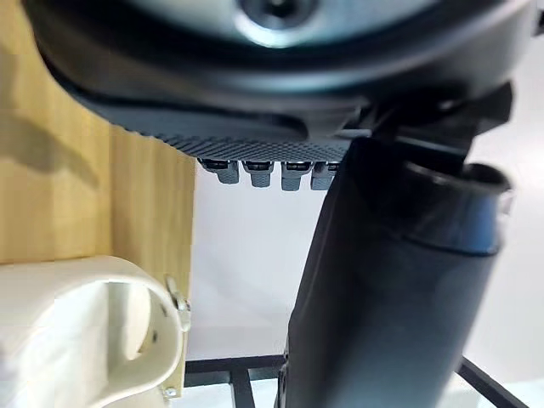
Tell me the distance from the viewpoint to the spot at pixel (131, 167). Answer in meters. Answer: 0.205 meters
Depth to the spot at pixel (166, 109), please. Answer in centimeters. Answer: 5.4 centimeters
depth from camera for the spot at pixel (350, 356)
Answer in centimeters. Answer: 5.4 centimeters
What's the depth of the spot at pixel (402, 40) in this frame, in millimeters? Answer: 39 millimeters
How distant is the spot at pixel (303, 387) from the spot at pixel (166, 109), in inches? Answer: 3.0 inches
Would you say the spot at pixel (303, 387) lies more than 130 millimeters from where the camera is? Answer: nope
